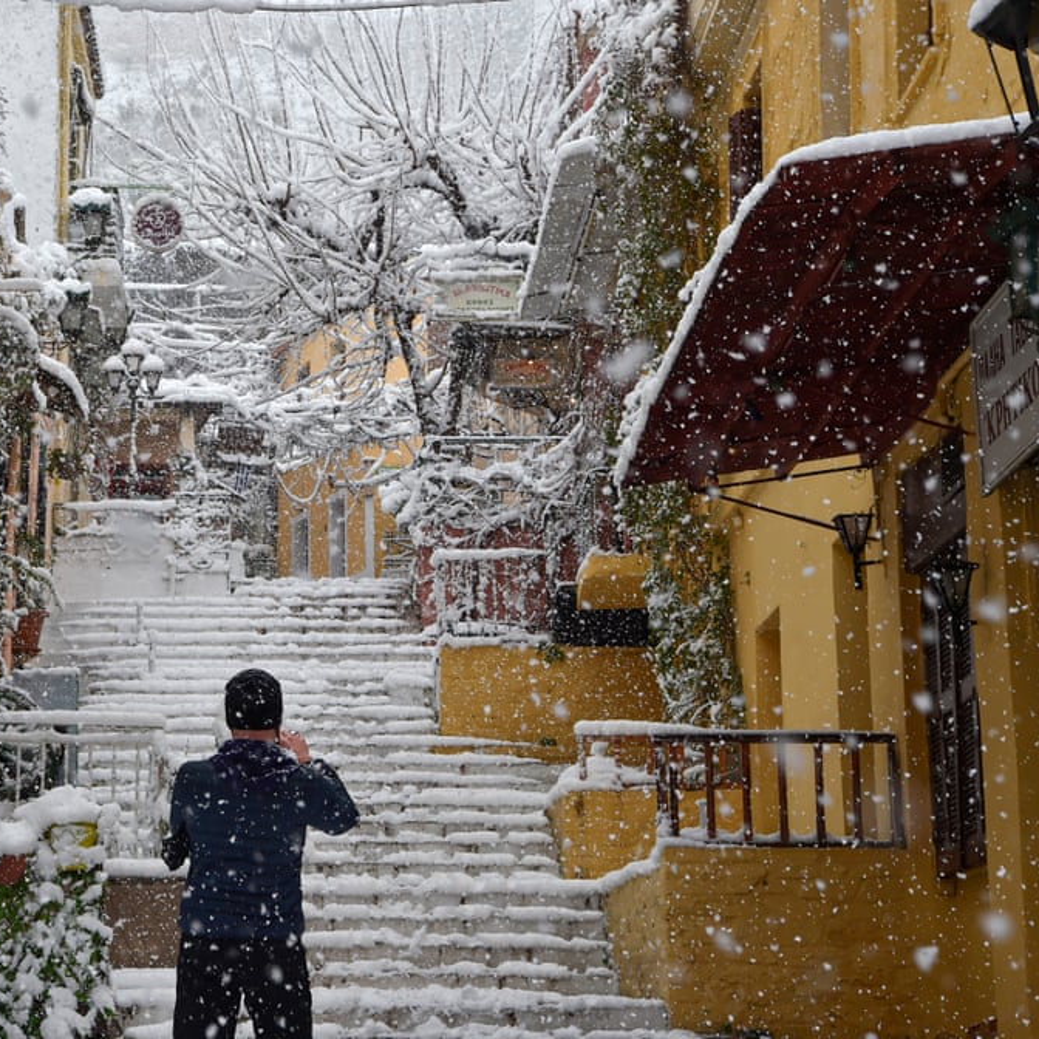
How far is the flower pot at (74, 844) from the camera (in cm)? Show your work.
Endpoints: (46, 838), (100, 838)
Actual span ~ 25.1 cm
Span in the image = 100 - 46 = 54 px
Focal length ~ 1930 px
Distance from the camera = focal length * actual span / span in the image = 1930 * 25.1 / 54 = 897.1 cm
